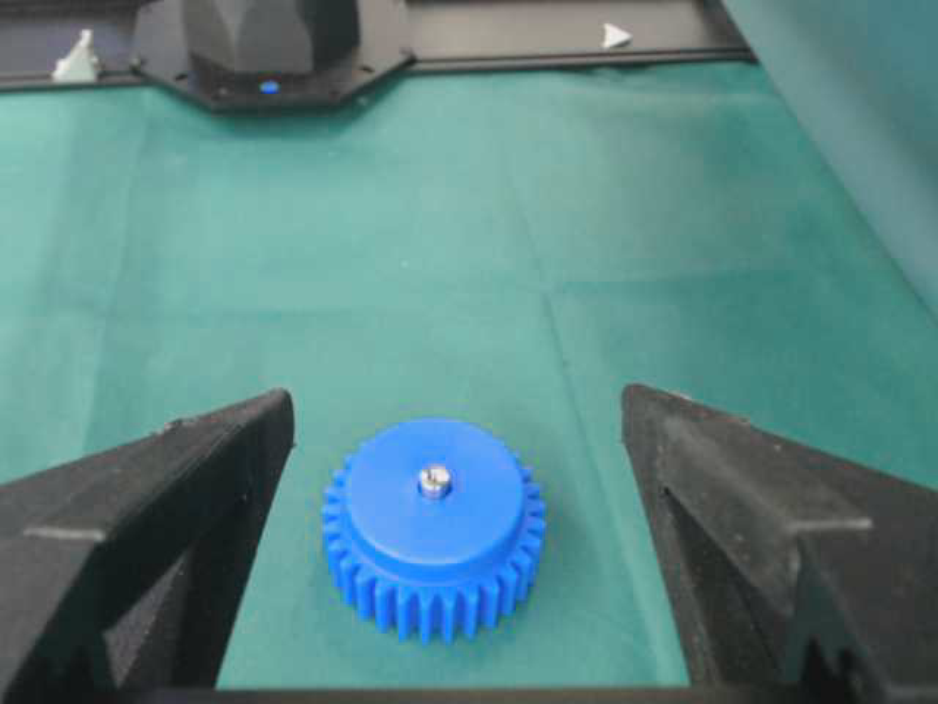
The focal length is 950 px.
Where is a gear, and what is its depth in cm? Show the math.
Position in the image: (434, 524)
Endpoints: (323, 530), (544, 530)
Apparent span = 544 − 323 = 221 px
True span ≈ 8.7 cm
Distance = focal length × true span / apparent span = 950 × 8.7 / 221 = 37.4 cm
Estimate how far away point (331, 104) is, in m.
0.62
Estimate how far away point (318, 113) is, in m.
0.63
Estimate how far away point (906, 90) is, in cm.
54.7
